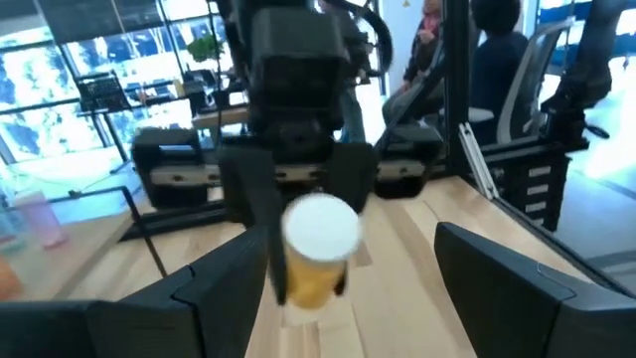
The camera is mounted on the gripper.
| the spot at <208, 343> distance to camera | 2.5 in |
| extra depth of the spot at <543, 108> over the spot at <232, 203> | 19.3 in |
| depth reading for the spot at <388, 219> | 22.1 in |
